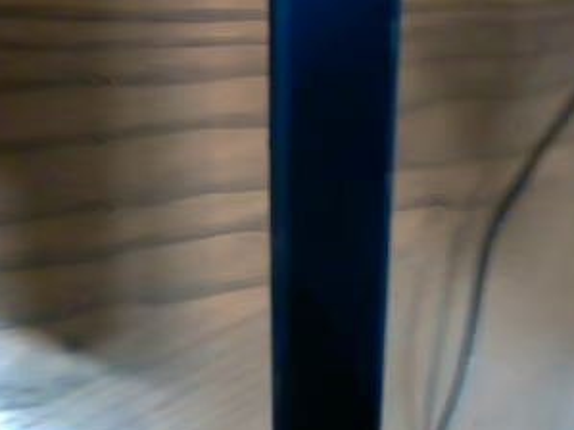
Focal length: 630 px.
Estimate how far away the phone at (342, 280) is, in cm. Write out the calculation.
True span ≈ 1.0 cm
Opposite edges: (271, 280), (386, 280)
Span in pixels = 386 − 271 = 115 px
Distance from the camera = focal length × true span ÷ span in pixels = 630 × 1.0 ÷ 115 = 5.5 cm
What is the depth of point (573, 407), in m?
0.435
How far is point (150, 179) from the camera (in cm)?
15.4
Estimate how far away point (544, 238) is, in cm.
32.1
